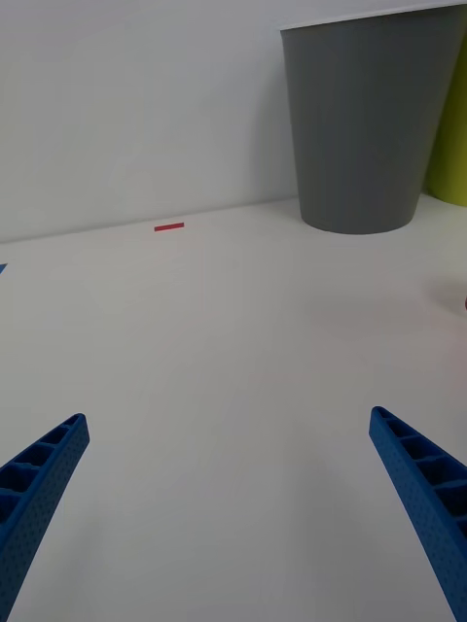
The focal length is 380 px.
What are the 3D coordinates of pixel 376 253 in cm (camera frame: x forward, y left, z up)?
(45.1, -17.0, 7.1)

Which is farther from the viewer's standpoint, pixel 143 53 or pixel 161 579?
pixel 143 53

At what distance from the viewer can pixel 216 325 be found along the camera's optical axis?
1.192 feet

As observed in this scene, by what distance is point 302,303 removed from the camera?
0.379m

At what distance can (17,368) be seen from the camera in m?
0.339

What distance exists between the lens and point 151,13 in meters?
0.471

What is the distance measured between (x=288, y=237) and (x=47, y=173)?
366mm

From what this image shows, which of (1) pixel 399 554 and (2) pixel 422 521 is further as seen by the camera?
(1) pixel 399 554

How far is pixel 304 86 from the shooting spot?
1.396ft

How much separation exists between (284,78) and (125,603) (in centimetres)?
59.8

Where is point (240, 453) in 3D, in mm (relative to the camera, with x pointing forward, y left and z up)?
(241, -5, -89)

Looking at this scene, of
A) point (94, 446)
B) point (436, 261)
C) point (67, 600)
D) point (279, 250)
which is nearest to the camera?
point (67, 600)

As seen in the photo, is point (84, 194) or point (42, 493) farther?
point (84, 194)

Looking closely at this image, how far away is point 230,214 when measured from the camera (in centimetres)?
60.3

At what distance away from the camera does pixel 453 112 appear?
489mm

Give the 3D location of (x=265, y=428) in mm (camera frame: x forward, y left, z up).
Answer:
(255, -22, -77)

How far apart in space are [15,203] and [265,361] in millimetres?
491

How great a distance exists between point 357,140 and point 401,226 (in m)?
0.136

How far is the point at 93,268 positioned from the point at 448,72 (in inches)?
18.19

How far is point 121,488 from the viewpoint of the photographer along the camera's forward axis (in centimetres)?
22.9

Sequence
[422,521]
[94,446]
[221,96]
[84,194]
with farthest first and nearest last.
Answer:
[84,194], [221,96], [94,446], [422,521]

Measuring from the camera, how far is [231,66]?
0.515m

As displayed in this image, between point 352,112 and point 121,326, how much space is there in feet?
1.091
